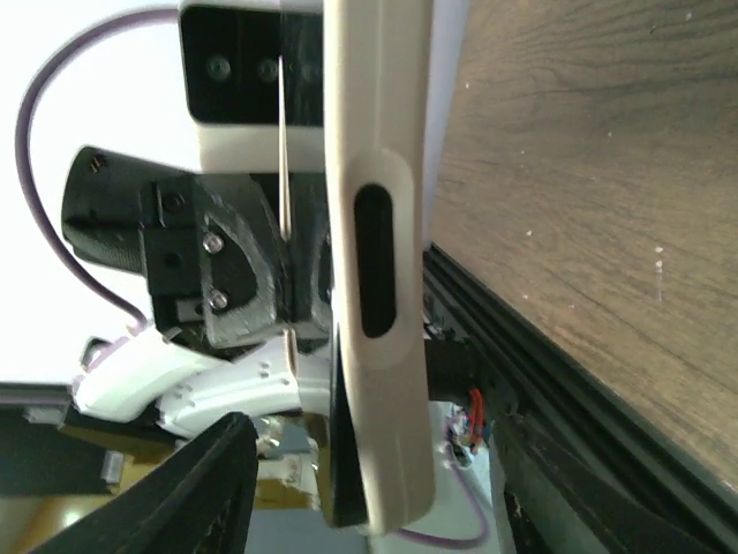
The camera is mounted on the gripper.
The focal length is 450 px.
Depth order question: does point 709,496 come after point 353,395 going away from the camera?
(A) No
(B) Yes
B

Q: distance between point 354,74 and point 81,120?
(A) 0.689 m
(B) 0.334 m
A

How do point 236,405 and point 81,120 compare, which is closer to the camera?
(A) point 236,405
(B) point 81,120
A

